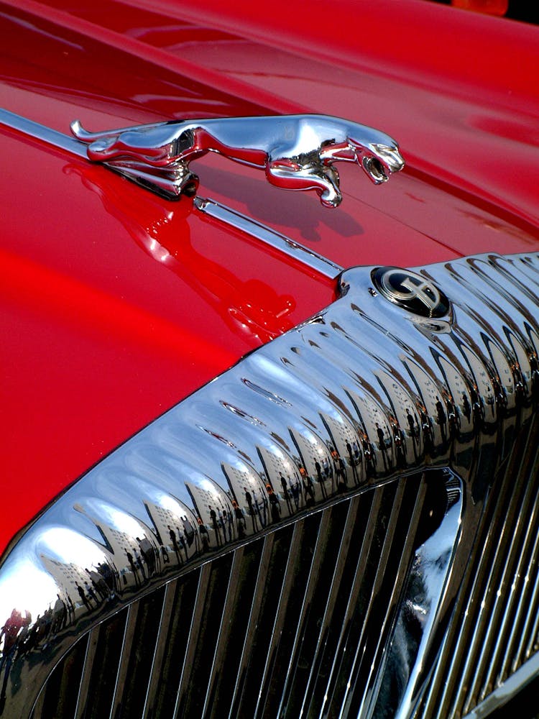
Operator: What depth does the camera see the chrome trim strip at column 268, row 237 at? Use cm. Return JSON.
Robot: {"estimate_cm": 74.1}
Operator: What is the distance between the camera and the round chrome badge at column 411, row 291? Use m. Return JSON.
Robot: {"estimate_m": 0.705}
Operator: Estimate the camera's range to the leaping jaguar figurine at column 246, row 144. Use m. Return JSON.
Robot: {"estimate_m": 0.742}
